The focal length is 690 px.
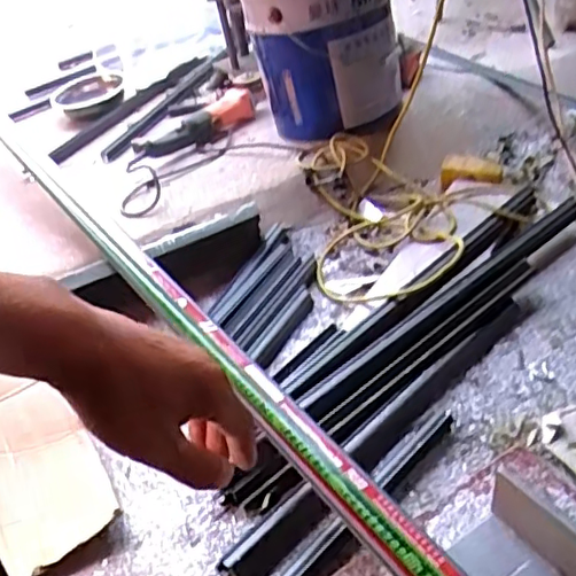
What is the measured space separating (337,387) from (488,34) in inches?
47.46

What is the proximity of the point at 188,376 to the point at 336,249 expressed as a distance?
745 mm

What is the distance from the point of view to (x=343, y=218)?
119.6 centimetres

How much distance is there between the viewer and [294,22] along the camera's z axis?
46.10 inches

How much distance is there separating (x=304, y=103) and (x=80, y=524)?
862mm

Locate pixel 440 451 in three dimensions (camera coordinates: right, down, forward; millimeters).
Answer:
(180, 193, 816)

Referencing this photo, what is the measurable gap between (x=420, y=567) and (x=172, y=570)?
0.970 feet

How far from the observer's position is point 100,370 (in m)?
0.380

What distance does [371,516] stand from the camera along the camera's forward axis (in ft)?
2.046

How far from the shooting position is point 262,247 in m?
1.109

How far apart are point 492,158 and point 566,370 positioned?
1.675 feet

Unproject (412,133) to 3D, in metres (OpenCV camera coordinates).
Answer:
(0.248, -0.307, 1.355)

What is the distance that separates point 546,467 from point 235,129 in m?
0.961

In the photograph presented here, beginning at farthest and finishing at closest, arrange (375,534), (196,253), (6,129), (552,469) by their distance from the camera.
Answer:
(6,129), (196,253), (552,469), (375,534)

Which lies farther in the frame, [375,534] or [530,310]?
[530,310]

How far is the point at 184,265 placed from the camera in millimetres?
1075

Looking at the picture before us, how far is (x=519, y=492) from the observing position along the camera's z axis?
23.77 inches

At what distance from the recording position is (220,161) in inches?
51.75

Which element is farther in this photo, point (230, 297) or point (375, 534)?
point (230, 297)

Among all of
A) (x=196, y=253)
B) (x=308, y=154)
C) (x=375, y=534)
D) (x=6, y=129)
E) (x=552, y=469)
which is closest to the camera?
(x=375, y=534)

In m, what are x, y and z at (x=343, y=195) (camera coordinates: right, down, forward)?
(0.098, -0.162, 1.197)

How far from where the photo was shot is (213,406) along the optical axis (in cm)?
41.7

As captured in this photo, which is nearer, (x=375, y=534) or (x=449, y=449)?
(x=375, y=534)
